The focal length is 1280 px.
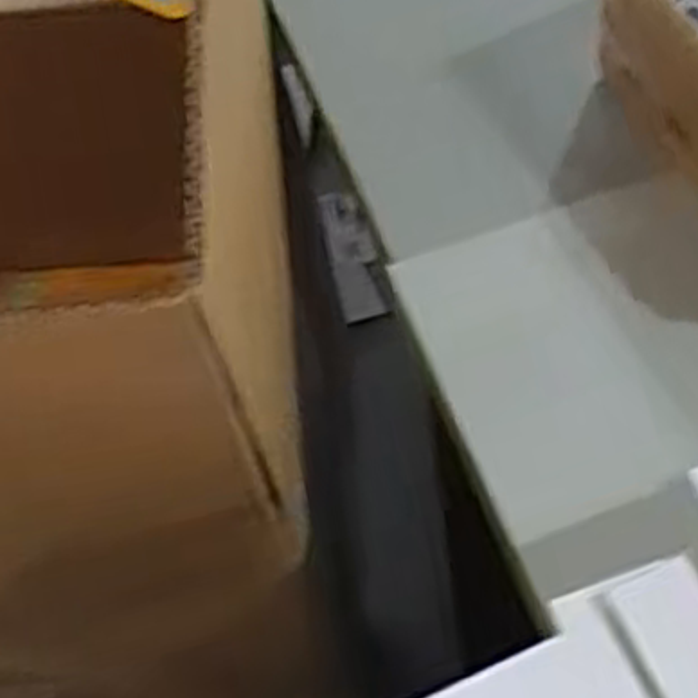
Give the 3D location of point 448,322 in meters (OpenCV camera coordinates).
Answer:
(0.039, -0.010, 0.502)

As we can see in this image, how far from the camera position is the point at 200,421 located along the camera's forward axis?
0.42 m

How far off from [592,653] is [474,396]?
0.624ft

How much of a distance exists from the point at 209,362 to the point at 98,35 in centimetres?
26.6

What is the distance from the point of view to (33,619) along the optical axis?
54.0 centimetres

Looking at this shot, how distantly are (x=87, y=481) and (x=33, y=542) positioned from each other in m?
0.05

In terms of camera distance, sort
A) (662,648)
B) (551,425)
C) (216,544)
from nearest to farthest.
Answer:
(662,648), (216,544), (551,425)

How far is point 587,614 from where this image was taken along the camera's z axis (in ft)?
1.17

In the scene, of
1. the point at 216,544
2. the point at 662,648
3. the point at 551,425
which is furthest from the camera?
the point at 551,425

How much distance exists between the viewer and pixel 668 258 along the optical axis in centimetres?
49.1

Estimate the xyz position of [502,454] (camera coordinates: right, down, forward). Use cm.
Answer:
(6.6, 4.5, 55.1)

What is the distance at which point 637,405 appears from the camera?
1.794 feet

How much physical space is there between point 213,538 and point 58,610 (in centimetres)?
8.8

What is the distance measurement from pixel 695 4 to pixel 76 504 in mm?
315

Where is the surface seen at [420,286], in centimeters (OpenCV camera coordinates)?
(2.8, -2.4, 49.5)

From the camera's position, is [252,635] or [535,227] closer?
[535,227]

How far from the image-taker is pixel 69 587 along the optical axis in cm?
51.9

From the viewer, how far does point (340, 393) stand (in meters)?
1.04

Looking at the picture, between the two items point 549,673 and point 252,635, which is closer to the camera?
point 549,673

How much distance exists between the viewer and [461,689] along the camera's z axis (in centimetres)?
35.2

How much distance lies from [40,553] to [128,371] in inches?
5.11

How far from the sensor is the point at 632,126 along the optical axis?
1.663ft
